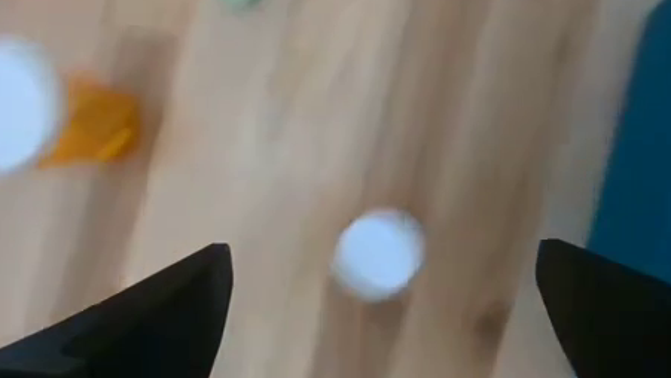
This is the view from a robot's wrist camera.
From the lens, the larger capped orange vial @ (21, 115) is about 15 centimetres away.
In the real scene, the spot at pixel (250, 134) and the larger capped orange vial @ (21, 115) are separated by 9 centimetres, point to point.
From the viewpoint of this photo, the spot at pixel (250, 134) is 22 centimetres away.
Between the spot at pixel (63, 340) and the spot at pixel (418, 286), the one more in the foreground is the spot at pixel (63, 340).
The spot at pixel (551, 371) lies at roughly 21 centimetres from the camera.
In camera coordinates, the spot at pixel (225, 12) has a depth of 21 centimetres.
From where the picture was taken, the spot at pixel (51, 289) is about 23 centimetres away.
